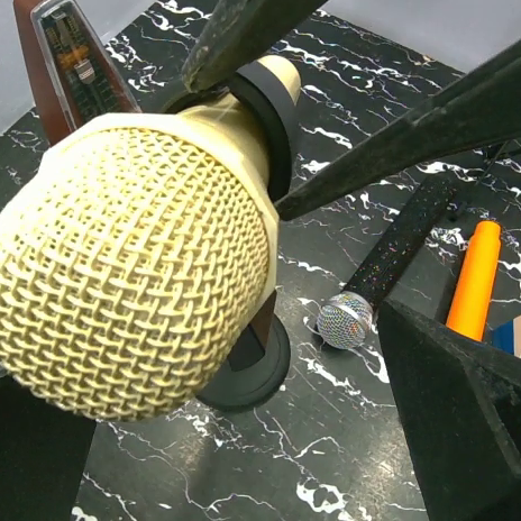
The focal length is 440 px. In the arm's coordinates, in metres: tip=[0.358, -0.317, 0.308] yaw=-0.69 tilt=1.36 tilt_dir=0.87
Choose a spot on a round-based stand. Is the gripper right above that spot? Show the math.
Round-based stand: pixel (238, 389)
Where the gripper would land: (248, 308)
Gap right in the picture ≈ -0.001 m
Gap up in the picture ≈ 0.026 m, after correcting for the viewing angle (in raw pixels, the point is below the landing spot)
Picture right, in the arm's axes = (cos(yaw), sin(yaw)) = (cos(-0.69), sin(-0.69)) = (0.771, -0.637)
Picture up, in the arm's axes = (-sin(yaw), cos(yaw)) = (0.637, 0.771)
Move = gap right × picture right + gap up × picture up = -0.001 × (0.771, -0.637) + 0.026 × (0.637, 0.771) = (0.016, 0.021) m
Goal = tip + move = (0.358, -0.317) + (0.016, 0.021) = (0.374, -0.296) m
Length of the move = √(0.016² + 0.021²) = 0.026 m
Lined up (within 0.02 m)? 0.026 ≥ 0.02, so no
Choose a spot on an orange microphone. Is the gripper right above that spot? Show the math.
Orange microphone: pixel (466, 319)
Where the gripper would land: (248, 308)
Gap right in the picture ≈ 0.217 m
Gap up in the picture ≈ 0.088 m, after correcting for the viewing angle (in raw pixels, the point is below the landing spot)
Picture right, in the arm's axes = (cos(yaw), sin(yaw)) = (cos(-0.69), sin(-0.69)) = (0.771, -0.637)
Picture up, in the arm's axes = (-sin(yaw), cos(yaw)) = (0.637, 0.771)
Move = gap right × picture right + gap up × picture up = 0.217 × (0.771, -0.637) + 0.088 × (0.637, 0.771) = (0.223, -0.070) m
Goal = tip + move = (0.358, -0.317) + (0.223, -0.070) = (0.581, -0.387) m
Length of the move = √(0.223² + (-0.070)²) = 0.234 m
Lined up (within 0.02 m)? 0.234 ≥ 0.02, so no
